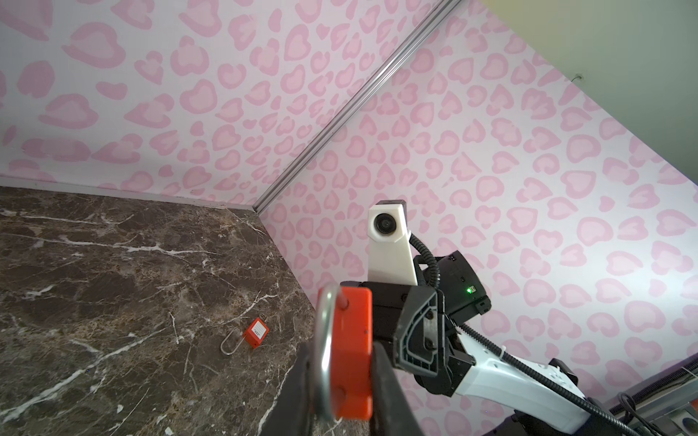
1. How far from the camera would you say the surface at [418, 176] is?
0.759 m
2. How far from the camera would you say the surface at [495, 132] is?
0.694 m
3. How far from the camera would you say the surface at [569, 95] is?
0.640 m
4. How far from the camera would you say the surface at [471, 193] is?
0.710 m
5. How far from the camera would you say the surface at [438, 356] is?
0.212 m
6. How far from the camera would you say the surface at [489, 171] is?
0.697 m
